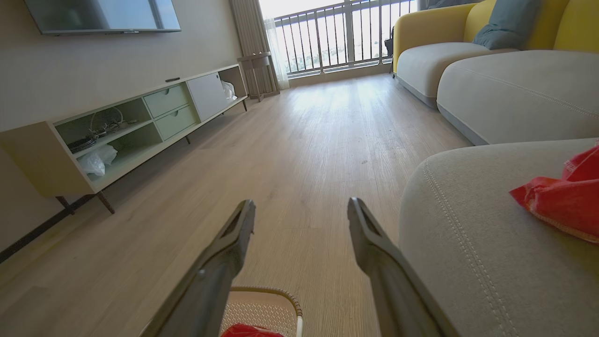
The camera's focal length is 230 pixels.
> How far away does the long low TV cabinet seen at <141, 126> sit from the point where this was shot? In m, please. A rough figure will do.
1.31 m
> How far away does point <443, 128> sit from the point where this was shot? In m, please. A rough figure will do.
1.32 m
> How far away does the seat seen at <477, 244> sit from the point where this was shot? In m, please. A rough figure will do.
0.26 m
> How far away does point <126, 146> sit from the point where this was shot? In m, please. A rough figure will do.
1.47 m
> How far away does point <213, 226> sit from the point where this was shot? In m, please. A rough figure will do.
0.92 m
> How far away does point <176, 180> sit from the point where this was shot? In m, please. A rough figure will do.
1.37 m
